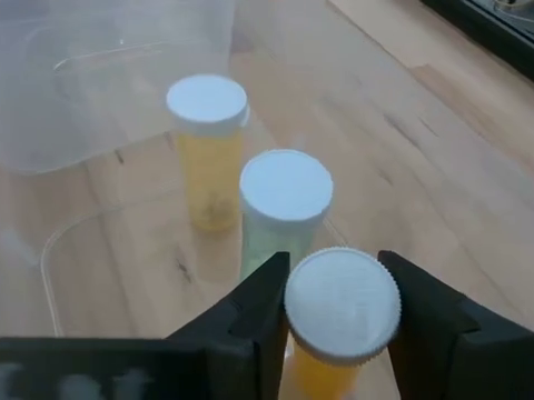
1. Suppose the bottle near (208,105) slid a tiny bit right within the picture. Would its on-screen distance from the white cap near (342,300) grow?
[A] no
[B] yes
A
2. In image coordinates where y increases downward, which object has the bigger y value: the bottle near (208,105) or the white cap near (342,300)?
[A] the white cap
[B] the bottle
A
3. If pixel size alone were used to judge real size, would that method underestimate or overestimate the white cap near (342,300) relative to the bottle near (208,105)?
[A] overestimate
[B] underestimate
A
4. If a portrait-mode effect kept the foreground crisp and blurred the background, which of the bottle near (208,105) or the white cap near (342,300) would end up sharper?
[A] the bottle
[B] the white cap
B
